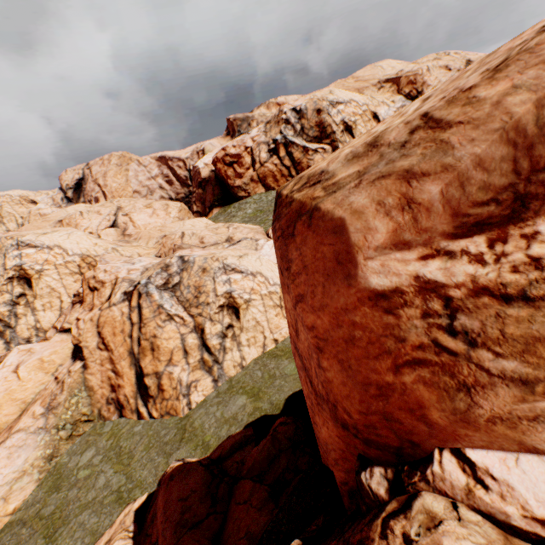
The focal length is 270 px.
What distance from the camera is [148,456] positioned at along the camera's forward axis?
1288cm

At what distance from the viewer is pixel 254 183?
54.6 metres

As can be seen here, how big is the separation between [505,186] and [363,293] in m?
1.04

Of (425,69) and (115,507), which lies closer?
(115,507)

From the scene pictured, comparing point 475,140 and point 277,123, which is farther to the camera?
point 277,123

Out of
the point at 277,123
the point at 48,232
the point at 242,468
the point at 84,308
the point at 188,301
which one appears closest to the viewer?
the point at 242,468

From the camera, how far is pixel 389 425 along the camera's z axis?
2.06 meters

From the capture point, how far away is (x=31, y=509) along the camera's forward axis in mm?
12906

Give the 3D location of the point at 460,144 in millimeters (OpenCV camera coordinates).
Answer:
(1128, -770, 1638)

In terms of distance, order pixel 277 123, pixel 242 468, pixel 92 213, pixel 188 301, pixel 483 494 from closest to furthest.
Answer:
pixel 483 494 → pixel 242 468 → pixel 188 301 → pixel 92 213 → pixel 277 123

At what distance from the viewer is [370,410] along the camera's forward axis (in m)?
2.09

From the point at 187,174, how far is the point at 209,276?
66457mm

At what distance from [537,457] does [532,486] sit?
17 cm

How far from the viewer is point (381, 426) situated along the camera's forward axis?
6.87ft

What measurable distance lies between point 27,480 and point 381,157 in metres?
21.3

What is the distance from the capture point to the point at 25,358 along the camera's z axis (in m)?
19.3

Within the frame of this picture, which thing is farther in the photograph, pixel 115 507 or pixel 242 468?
pixel 115 507

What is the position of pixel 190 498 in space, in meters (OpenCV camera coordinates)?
(-2.62, 7.21, 8.70)

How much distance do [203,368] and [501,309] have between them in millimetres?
15852

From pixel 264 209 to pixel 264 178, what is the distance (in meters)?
9.86

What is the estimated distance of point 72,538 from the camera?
34.7 feet

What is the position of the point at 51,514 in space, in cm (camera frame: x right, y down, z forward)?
(-983, 1077, 1212)

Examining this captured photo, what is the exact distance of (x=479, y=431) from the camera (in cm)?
177
